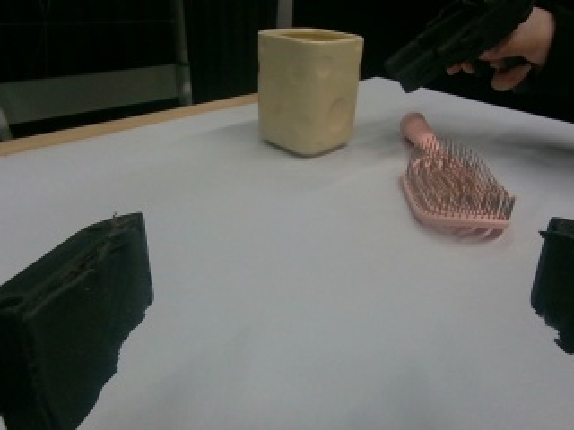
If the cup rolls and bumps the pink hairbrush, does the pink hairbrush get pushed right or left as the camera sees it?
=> right
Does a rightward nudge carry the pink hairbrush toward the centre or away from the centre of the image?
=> away from the centre
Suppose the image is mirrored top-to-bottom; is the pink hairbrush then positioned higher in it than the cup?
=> yes
